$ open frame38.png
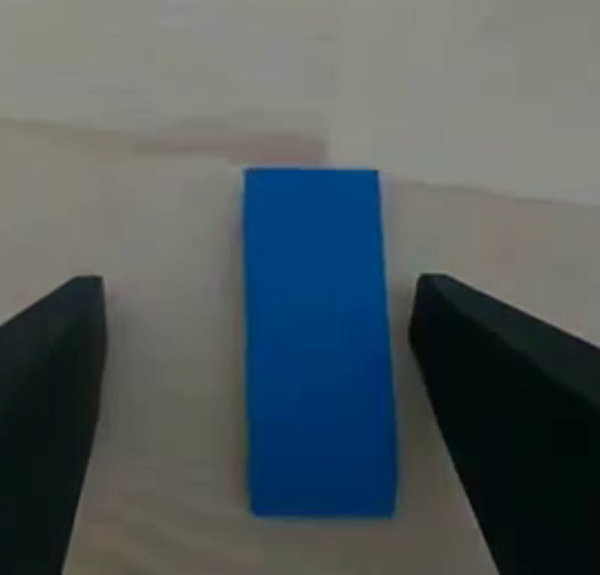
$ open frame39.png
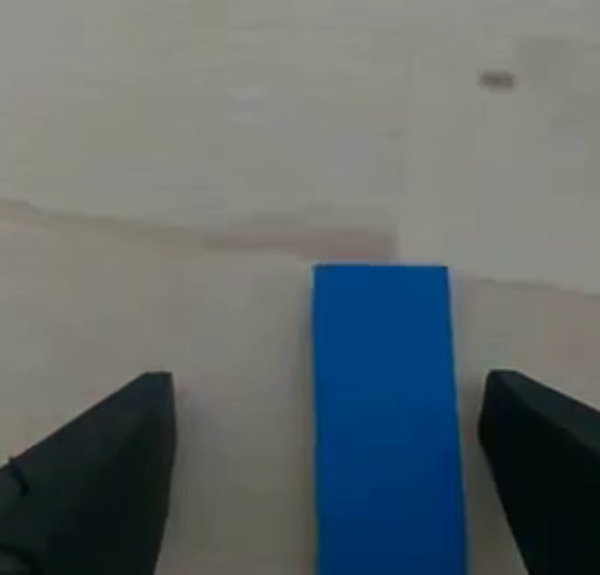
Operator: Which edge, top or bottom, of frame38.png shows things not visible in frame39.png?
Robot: Bottom.
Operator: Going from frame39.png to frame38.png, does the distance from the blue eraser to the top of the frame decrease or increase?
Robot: Decrease.
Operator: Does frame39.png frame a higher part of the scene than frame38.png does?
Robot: Yes.
